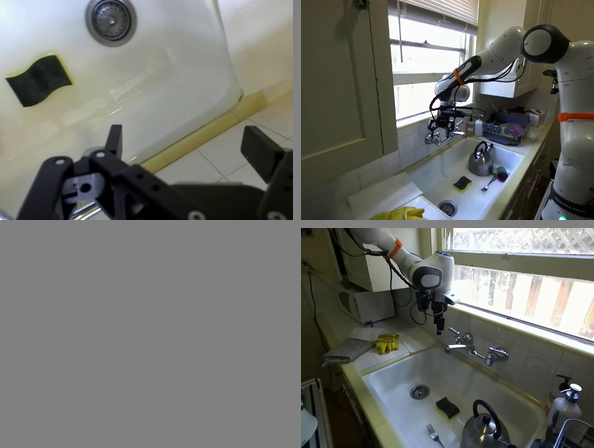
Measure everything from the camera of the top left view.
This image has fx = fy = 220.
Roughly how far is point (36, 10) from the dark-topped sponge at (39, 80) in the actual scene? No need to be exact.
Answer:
6 inches
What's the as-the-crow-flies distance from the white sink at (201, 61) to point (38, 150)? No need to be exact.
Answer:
17 inches
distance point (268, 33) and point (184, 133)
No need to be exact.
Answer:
9 inches
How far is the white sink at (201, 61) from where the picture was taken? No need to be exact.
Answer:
18 inches
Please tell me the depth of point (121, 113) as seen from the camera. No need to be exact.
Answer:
21 inches
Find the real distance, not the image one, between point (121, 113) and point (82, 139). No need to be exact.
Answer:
4 inches
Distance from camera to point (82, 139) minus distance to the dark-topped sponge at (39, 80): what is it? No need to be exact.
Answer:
3 inches
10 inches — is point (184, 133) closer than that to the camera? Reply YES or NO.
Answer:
NO
